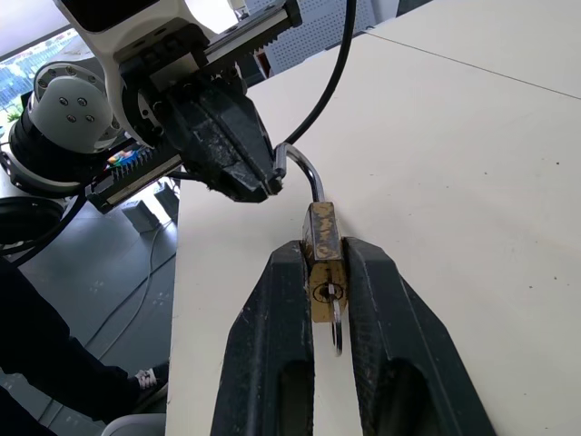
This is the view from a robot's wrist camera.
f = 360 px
Question: distance between the key near [334, 312] and the surface at [576, 340]? Round it. Answer in a sentence.
Answer: It's about 0.15 m.

Question: How far does the surface at [216, 109] lie from the point of view of this shot? Round it. Tell me briefly.
Answer: 0.13 m, roughly.

Question: Please identify which of the brass padlock near [322, 258] and the surface at [451, 350] is nearest the camera. Tell me briefly.
Answer: Closer: the surface at [451, 350]

Question: Estimate depth: the surface at [398, 300]. Round it. Tell me briefly.
Answer: Depth: 0.07 m.

Question: Tell me how far into the scene the key near [334, 312] sits, measured from the camera. Round it. Answer in a sentence.
Answer: The depth is 0.09 m.

